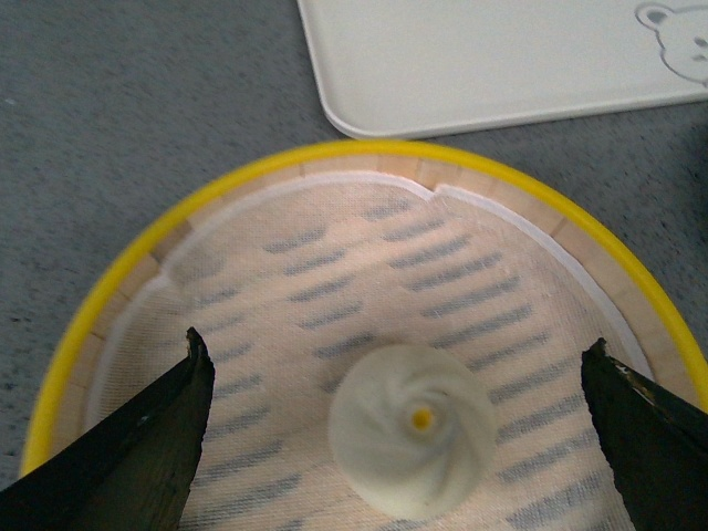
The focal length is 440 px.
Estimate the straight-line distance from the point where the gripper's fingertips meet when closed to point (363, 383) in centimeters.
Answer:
7.5

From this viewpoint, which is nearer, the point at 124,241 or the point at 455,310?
the point at 455,310

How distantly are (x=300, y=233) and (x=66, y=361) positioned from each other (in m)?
0.10

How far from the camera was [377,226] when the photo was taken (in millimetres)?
206

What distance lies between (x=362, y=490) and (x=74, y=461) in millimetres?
110

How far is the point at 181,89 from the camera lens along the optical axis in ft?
0.91

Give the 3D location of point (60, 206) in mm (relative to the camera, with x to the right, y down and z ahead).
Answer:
(-160, -36, 239)

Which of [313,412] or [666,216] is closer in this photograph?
[313,412]

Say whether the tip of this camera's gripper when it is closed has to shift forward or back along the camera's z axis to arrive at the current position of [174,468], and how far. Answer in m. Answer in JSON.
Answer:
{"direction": "back", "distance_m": 0.020}

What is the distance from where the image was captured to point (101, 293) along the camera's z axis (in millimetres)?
155

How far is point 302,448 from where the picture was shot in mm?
161

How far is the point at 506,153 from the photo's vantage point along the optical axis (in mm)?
253

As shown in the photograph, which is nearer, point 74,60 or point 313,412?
point 313,412

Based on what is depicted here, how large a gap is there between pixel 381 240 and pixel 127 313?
10.9cm

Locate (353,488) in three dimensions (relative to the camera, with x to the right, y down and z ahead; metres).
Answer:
(0.000, 0.076, 0.153)

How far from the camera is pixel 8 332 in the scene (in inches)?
8.14

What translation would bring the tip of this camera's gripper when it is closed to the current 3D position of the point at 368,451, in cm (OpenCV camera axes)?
(-0.3, 4.4, 5.8)

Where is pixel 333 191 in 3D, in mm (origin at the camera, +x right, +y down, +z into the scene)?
(-9, -36, 197)

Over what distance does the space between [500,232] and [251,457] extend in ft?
0.45

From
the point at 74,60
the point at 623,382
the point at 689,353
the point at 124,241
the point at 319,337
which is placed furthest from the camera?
the point at 74,60

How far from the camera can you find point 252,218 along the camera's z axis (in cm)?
18.9

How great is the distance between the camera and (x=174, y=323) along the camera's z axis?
0.18m

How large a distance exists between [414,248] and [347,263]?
0.103 ft

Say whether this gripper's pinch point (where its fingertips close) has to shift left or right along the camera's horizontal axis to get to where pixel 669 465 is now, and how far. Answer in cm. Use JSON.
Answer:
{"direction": "right", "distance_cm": 4.5}

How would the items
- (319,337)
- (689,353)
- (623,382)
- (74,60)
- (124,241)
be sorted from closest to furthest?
(623,382)
(689,353)
(319,337)
(124,241)
(74,60)

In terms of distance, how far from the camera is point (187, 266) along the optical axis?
0.18 meters

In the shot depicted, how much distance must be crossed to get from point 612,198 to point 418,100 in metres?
0.13
